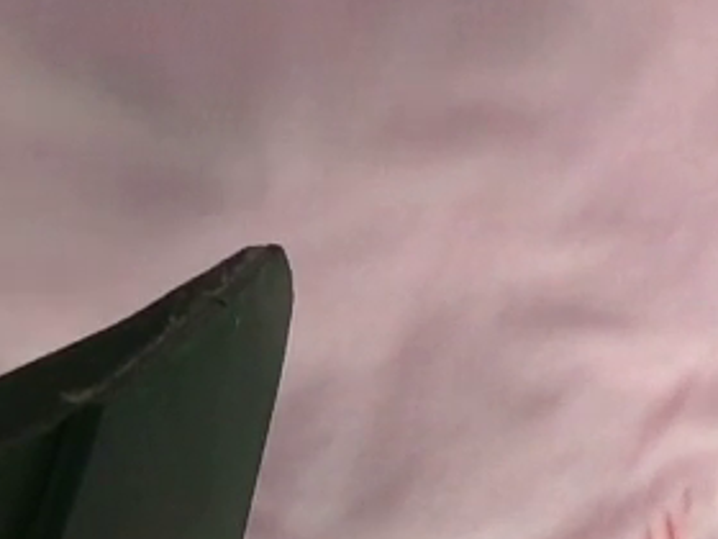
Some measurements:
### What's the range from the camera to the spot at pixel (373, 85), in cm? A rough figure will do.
17 centimetres

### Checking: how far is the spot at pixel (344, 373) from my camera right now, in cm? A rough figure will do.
19 centimetres

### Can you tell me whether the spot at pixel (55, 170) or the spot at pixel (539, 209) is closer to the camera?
The spot at pixel (55, 170)

